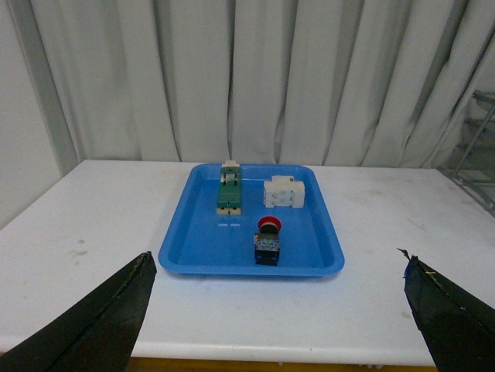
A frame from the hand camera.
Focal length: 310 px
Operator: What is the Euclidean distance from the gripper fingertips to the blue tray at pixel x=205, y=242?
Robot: About 416 mm
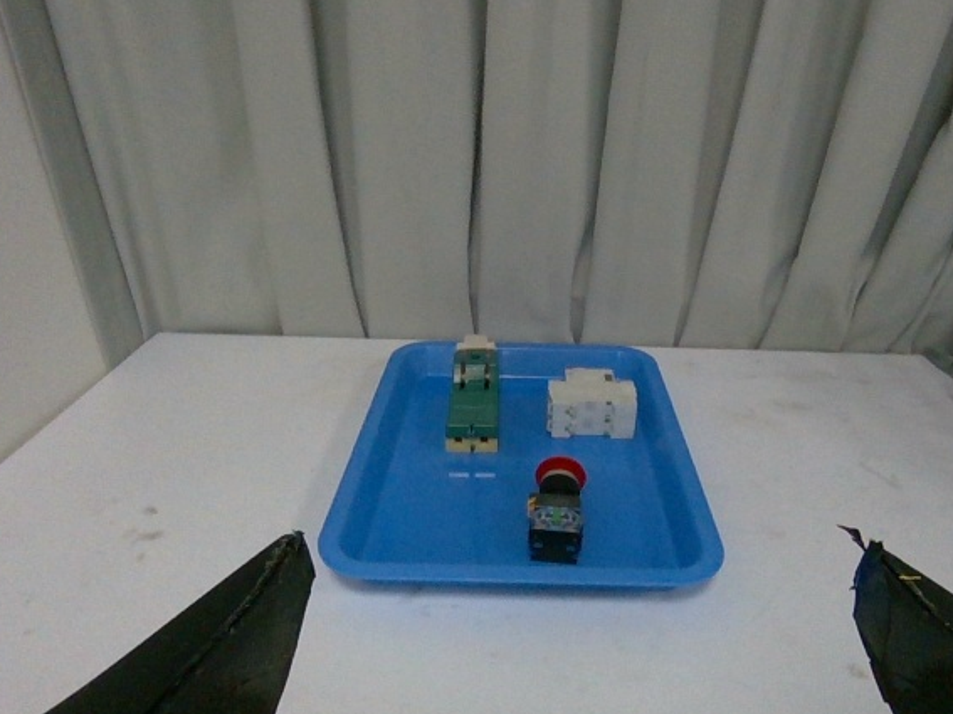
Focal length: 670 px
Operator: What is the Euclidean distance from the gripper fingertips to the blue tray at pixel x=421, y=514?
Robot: About 412 mm
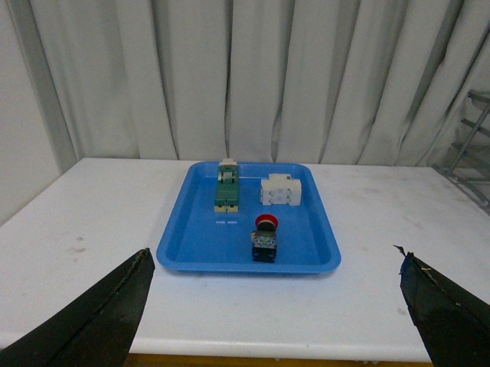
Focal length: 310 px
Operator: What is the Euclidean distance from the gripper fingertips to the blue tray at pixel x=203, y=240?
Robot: About 413 mm
